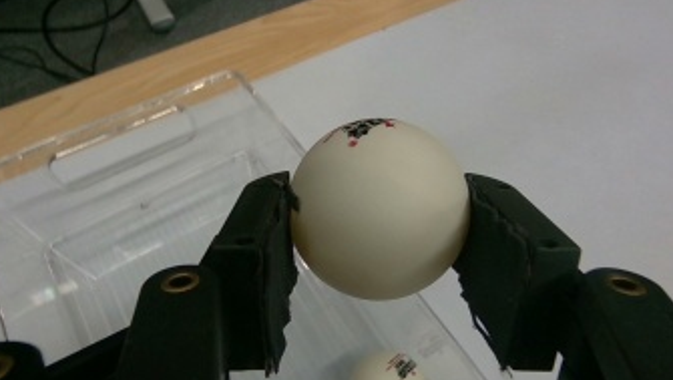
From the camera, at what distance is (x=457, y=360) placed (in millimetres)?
253

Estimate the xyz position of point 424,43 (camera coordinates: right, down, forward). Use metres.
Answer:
(0.080, -0.133, 0.398)

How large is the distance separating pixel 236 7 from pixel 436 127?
125.3 centimetres

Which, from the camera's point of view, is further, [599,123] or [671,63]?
[671,63]

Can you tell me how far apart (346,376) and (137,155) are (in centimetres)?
21.2

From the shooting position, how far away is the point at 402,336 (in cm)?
25.9

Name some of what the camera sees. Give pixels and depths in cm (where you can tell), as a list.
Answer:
- white ping-pong ball (378,208): 8.6 cm
- clear plastic tray (111,204)

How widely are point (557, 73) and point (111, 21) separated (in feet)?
4.51

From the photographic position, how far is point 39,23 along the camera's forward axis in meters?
1.33

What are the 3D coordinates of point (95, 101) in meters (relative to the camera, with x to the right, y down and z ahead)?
(-0.207, -0.076, 0.373)

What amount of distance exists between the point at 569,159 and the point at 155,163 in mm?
312

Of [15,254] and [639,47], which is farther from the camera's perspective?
[639,47]

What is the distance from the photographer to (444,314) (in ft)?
0.88

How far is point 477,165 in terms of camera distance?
12.94 inches

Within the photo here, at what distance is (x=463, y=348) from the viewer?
252 mm

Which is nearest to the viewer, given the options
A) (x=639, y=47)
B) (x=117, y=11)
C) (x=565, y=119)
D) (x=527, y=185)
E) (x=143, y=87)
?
(x=527, y=185)

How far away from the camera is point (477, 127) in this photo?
0.35m

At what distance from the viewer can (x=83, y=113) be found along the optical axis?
36.5 cm
